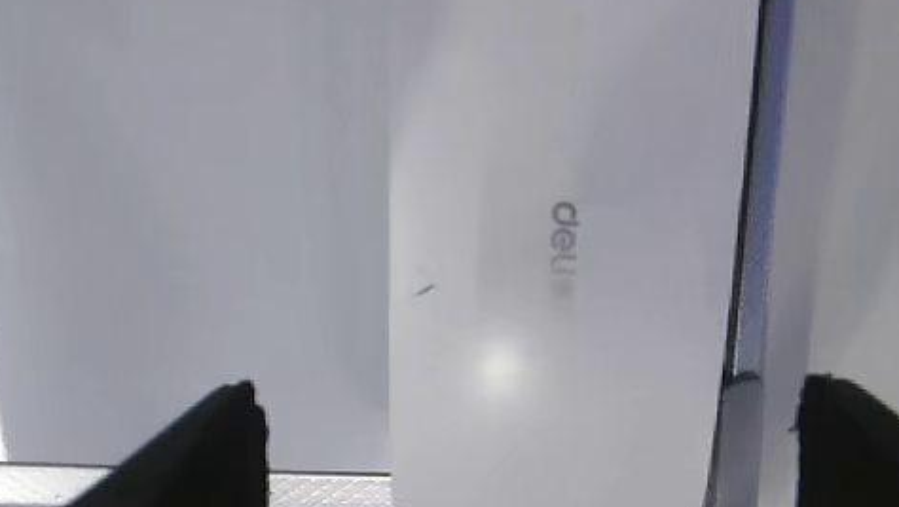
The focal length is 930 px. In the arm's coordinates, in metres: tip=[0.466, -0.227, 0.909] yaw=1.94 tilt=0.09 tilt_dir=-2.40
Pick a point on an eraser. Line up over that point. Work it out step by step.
Eraser: pixel (571, 204)
Going straight down, the gripper lands at: (531, 302)
Gap right in the image ≈ 0.007 m
Gap up in the image ≈ 0.018 m
Image right, in the arm's axes = (cos(yaw), sin(yaw)) = (cos(1.94), sin(1.94)) = (-0.361, 0.933)
Image up, in the arm's axes = (-sin(yaw), cos(yaw)) = (-0.933, -0.361)
Move = gap right × image right + gap up × image up = 0.007 × (-0.361, 0.933) + 0.018 × (-0.933, -0.361) = (-0.019, 0.000) m
Goal = tip + move = (0.466, -0.227) + (-0.019, 0.000) = (0.447, -0.227) m
Length of the move = √((-0.019)² + 0.000²) = 0.019 m
Lined up already (within 0.02 m)? 0.019 < 0.02, so yes
